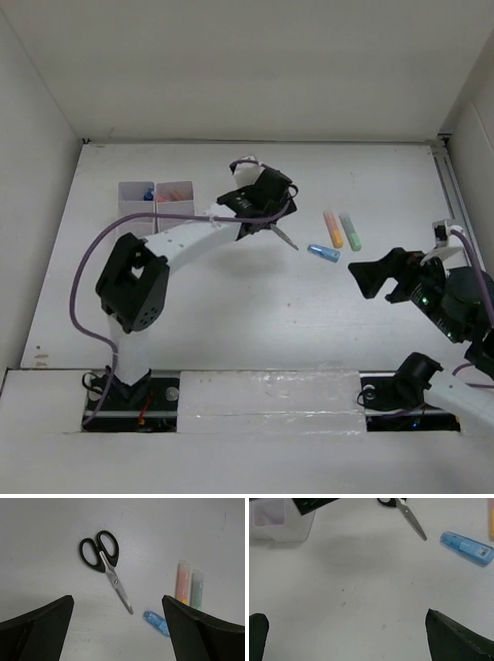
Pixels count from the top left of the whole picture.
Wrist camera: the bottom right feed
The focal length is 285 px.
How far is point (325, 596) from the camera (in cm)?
52.9
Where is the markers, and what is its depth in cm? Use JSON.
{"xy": [467, 547], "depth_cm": 41.6}
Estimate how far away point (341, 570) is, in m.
0.531
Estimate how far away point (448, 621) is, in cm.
12.3
